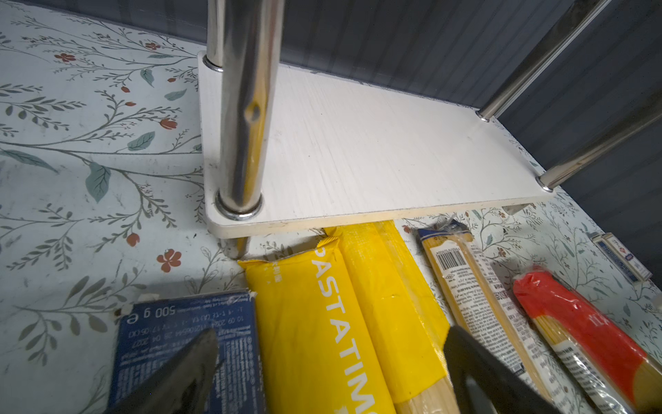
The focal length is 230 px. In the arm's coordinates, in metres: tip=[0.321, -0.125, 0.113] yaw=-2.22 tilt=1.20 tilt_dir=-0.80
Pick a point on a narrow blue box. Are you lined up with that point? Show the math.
Narrow blue box: at (162, 324)
Spot straight below the gripper: (291, 366)
Error right in the image ≈ -0.079 m
Error up in the image ≈ 0.014 m
Image right, in the arm's axes = (cos(yaw), sin(yaw)) = (cos(-2.22), sin(-2.22)) = (-0.605, -0.797)
Image up, in the arm's axes = (-sin(yaw), cos(yaw)) = (0.797, -0.605)
Move = error right × image right + error up × image up = -0.079 × (-0.605, -0.797) + 0.014 × (0.797, -0.605) = (0.059, 0.054) m
Target = tip + move = (0.321, -0.125) + (0.059, 0.054) = (0.380, -0.071) m
Distance to move = √(0.059² + 0.054²) = 0.080 m
Lined up (within 0.02 m)? 0.080 ≥ 0.02, so no
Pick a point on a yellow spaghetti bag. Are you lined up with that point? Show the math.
Yellow spaghetti bag: at (403, 315)
Spot straight below the gripper: (291, 366)
Error right in the image ≈ 0.091 m
Error up in the image ≈ 0.038 m
Image right, in the arm's axes = (cos(yaw), sin(yaw)) = (cos(-2.22), sin(-2.22)) = (-0.605, -0.797)
Image up, in the arm's axes = (-sin(yaw), cos(yaw)) = (0.797, -0.605)
Move = error right × image right + error up × image up = 0.091 × (-0.605, -0.797) + 0.038 × (0.797, -0.605) = (-0.025, -0.096) m
Target = tip + move = (0.321, -0.125) + (-0.025, -0.096) = (0.296, -0.221) m
Distance to move = √((-0.025)² + (-0.096)²) = 0.099 m
Lined up (within 0.02 m)? 0.099 ≥ 0.02, so no
